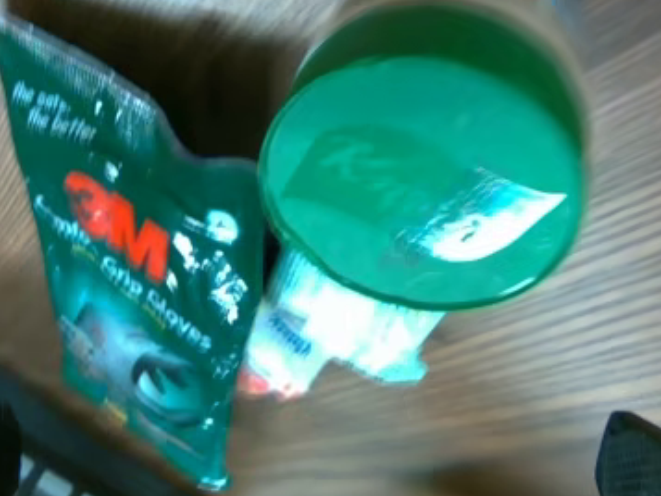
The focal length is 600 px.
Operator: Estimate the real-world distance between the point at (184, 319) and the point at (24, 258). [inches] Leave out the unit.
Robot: 5.7
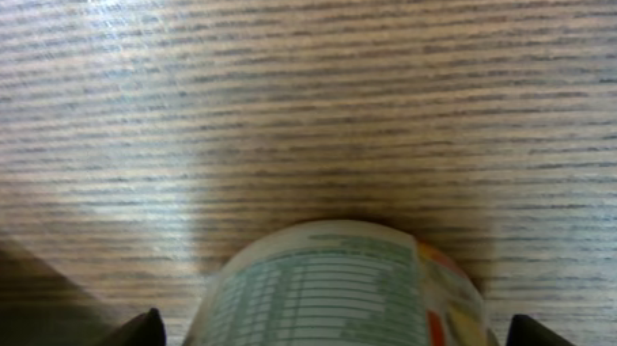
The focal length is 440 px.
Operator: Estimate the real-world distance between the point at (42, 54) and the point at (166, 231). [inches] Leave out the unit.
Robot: 1.8
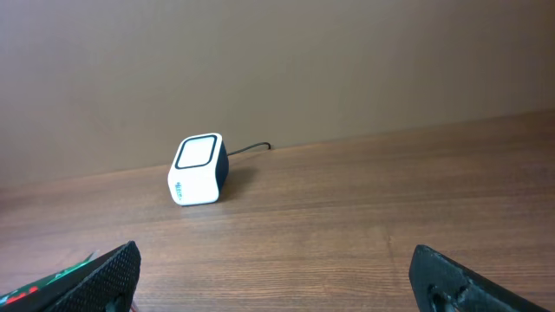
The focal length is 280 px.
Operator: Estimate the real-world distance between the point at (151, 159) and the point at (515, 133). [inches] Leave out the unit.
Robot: 30.3
